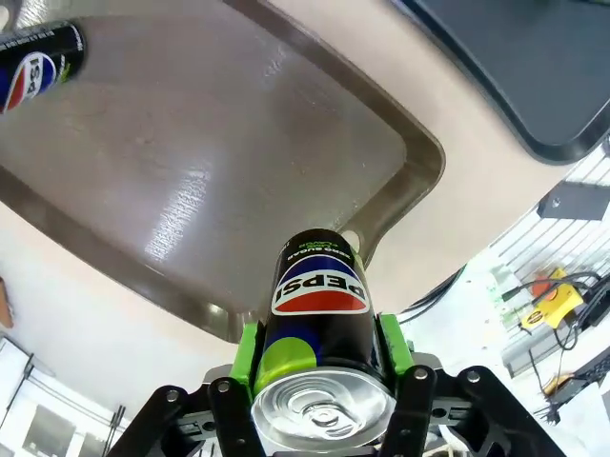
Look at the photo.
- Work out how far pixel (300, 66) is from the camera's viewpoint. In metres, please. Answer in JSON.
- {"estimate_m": 0.213}
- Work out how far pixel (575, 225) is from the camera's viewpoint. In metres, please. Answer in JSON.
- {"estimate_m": 0.452}
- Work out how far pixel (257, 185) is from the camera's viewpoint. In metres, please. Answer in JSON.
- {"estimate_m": 0.270}
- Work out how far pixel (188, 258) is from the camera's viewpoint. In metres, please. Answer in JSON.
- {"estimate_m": 0.321}
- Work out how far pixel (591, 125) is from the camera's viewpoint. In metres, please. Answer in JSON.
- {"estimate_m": 0.215}
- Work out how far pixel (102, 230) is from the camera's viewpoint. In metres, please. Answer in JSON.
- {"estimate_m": 0.305}
